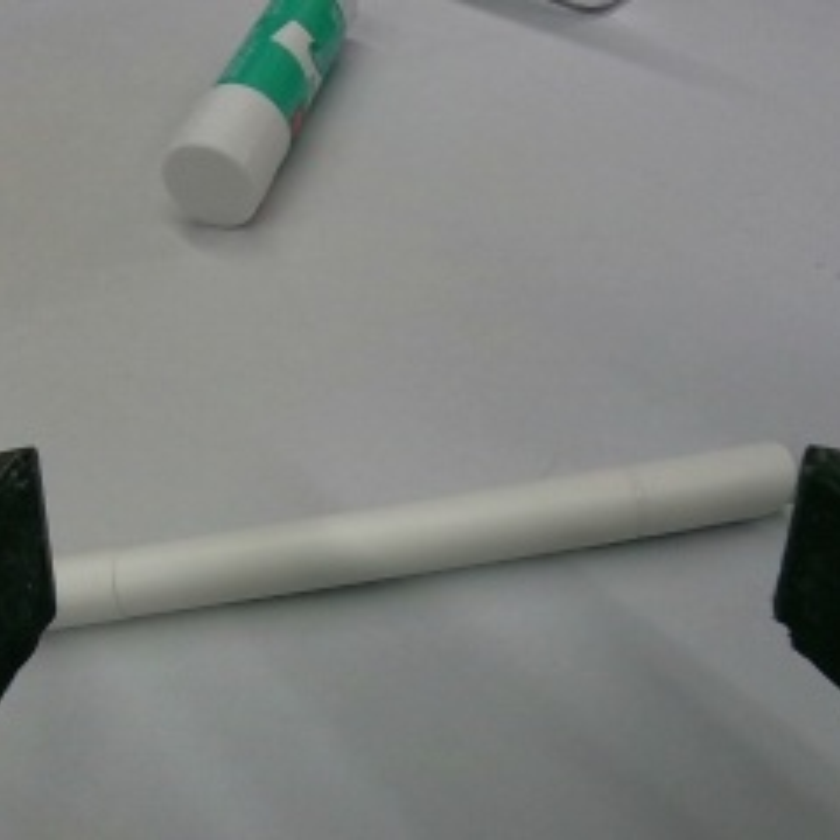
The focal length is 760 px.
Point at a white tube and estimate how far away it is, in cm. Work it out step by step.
Location: (733, 484)
Edge pixels: (419, 506), (430, 572)
Apparent size = √((430 − 419)² + (572 − 506)²) = 67 px
Real size ≈ 1.2 cm
Depth = focal length × real size ÷ apparent size = 760 × 1.2 ÷ 67 = 13.6 cm
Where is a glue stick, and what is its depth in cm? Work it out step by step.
Location: (225, 152)
Edge pixels: (219, 82), (300, 123)
Apparent size = √((300 − 219)² + (123 − 82)²) = 91 px
Real size ≈ 2.3 cm
Depth = focal length × real size ÷ apparent size = 760 × 2.3 ÷ 91 = 19.2 cm
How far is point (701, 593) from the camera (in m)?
0.128
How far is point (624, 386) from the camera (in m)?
0.155
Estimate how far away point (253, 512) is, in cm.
14.8
